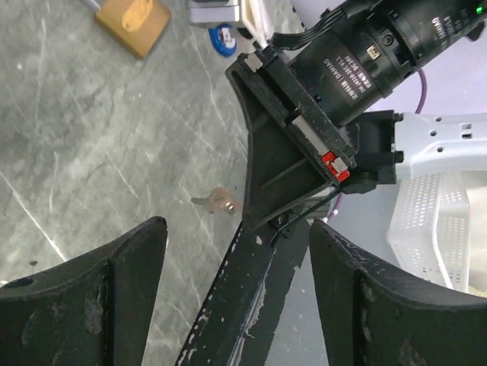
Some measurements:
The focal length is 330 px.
| the key at [219, 201] horizontal side vs hand | left |
| range to the brass padlock at [134, 19] from gripper tips | 245 mm |
| the key at [219, 201] offset from the jaw tips along pointing direction | 129 mm |
